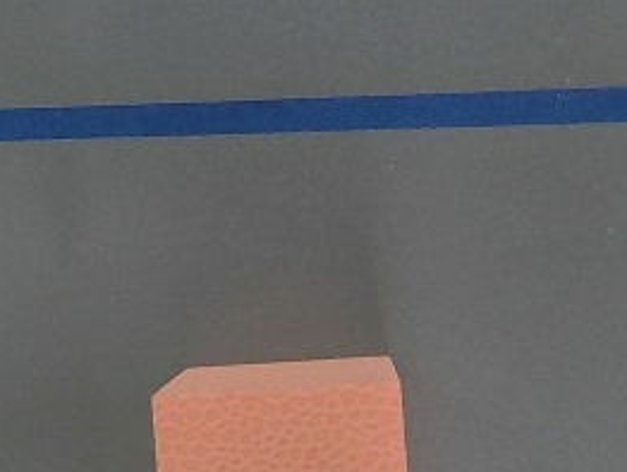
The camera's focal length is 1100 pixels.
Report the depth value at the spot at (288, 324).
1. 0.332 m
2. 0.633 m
1.
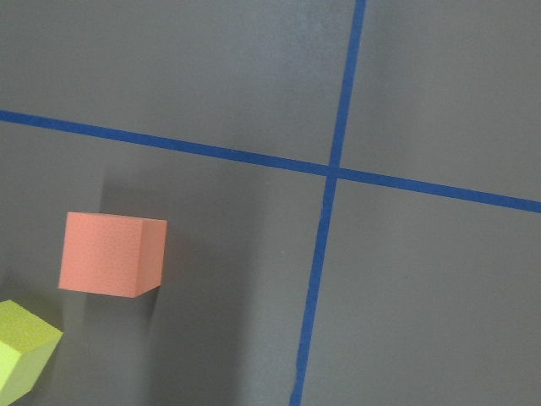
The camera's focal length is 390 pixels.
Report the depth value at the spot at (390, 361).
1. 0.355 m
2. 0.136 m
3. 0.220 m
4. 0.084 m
1.
